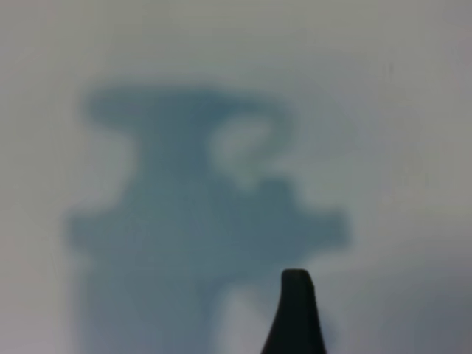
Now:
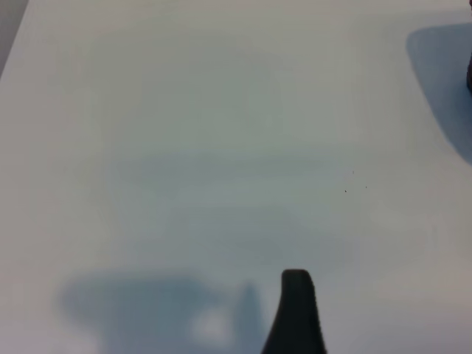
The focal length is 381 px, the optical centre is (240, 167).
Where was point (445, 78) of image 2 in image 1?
out of view
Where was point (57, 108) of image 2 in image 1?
out of view
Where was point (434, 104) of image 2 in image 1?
out of view
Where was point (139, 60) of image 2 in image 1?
out of view
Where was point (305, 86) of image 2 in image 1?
out of view
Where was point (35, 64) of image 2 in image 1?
out of view
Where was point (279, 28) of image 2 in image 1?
out of view
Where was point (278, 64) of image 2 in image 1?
out of view
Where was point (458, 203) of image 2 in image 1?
out of view
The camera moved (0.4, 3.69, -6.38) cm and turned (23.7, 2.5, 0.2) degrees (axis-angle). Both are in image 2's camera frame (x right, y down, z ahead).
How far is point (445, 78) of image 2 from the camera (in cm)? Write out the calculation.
In image 1: out of view, so can't triangulate
Estimated depth: about 26.6 cm
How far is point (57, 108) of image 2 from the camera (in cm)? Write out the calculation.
In image 1: out of view, so can't triangulate
Estimated depth: about 25.6 cm
